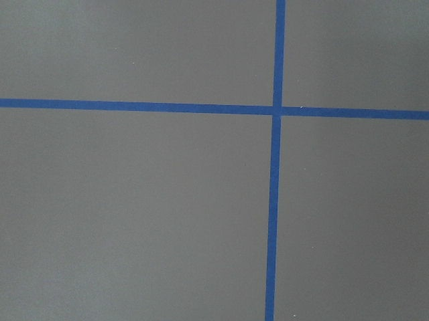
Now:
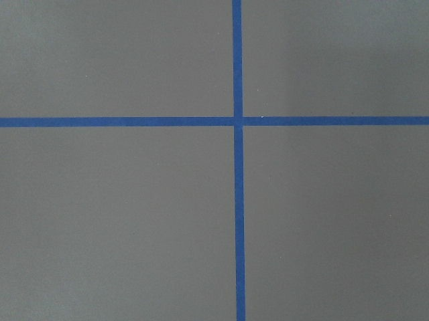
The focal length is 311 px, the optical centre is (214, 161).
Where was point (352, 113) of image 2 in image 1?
[393, 106]
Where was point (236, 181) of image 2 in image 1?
[272, 169]
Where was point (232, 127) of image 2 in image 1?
[270, 116]
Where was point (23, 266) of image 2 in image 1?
[69, 238]
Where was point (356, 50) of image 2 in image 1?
[401, 43]
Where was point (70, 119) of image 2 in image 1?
[116, 103]
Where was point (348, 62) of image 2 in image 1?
[392, 55]
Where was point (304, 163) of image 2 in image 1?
[341, 155]
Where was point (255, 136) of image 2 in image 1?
[293, 126]
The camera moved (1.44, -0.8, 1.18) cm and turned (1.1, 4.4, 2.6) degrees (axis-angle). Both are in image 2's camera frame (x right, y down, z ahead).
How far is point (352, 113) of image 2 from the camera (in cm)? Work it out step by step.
In image 1: (393, 106)
Lens distortion: small
Corrected for the turn = (393, 106) rotated by (-1.1, -4.4, -2.6) degrees = (360, 107)
Parallax in x = 360 − 352 = 8 px, too small to triangulate
Estimated depth ≈ 35.2 cm
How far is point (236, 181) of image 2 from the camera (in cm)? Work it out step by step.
In image 1: (272, 169)
Lens distortion: small
Corrected for the turn = (272, 169) rotated by (-1.1, -4.4, -2.6) degrees = (248, 173)
Parallax in x = 248 − 236 = 12 px
Pixels from centre = 248 − 214 = 34 px
Depth = (focal length × move right − pixels from centre × move ahead) ÷ parallax = (311 × 1.44 − 34 × 1.18) ÷ 12 = (447.84 − 40.12) ÷ 12 = 407.72 ÷ 12 = 34.0 cm
